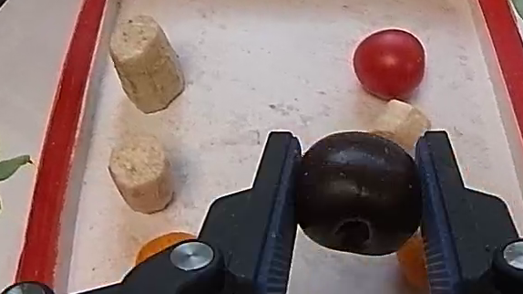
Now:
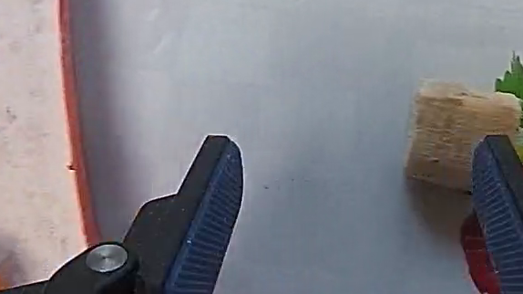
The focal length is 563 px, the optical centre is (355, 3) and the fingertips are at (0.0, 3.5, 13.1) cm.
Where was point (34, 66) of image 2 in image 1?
[470, 102]
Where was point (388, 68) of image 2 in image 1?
out of view
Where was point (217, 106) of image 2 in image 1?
out of view
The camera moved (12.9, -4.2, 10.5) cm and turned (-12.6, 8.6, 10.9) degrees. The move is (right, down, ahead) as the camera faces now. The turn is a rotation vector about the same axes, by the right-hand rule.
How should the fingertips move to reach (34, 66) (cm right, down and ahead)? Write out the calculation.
Same point in image 1: (470, 102)
Lens distortion: too large to triangulate
Depth ~ 17.3 cm
Right of the camera ~ -11.2 cm
Down from the camera ~ 2.2 cm
From the fingertips = (right, down, depth) - fingertips = (-11.2, 2.2, 17.3) - (0.0, 3.5, 13.1) = (-11.2, -1.3, 4.2) cm
Is that point where the fingertips would close? no
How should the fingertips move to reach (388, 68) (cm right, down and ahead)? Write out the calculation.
Same point in image 1: out of view, so can't triangulate
Depth ~ 19.1 cm
Right of the camera = (x - centre x) * depth / focal length = (388 - 355) * 19.1 / 563 = 1.1 cm
Down from the camera = (y - centre y) * depth / focal length = (68 - 3) * 19.1 / 563 = 2.2 cm
From the fingertips = (right, down, depth) - fingertips = (1.1, 2.2, 19.1) - (0.0, 3.5, 13.1) = (1.1, -1.3, 6.0) cm
Is that point where the fingertips would close? no
